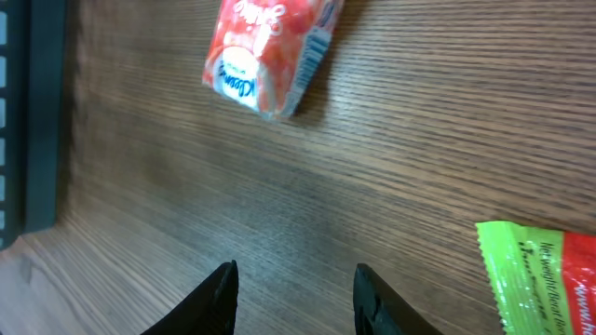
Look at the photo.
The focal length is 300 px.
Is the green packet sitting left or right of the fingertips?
Right.
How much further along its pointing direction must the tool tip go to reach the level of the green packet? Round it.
0.01 meters.
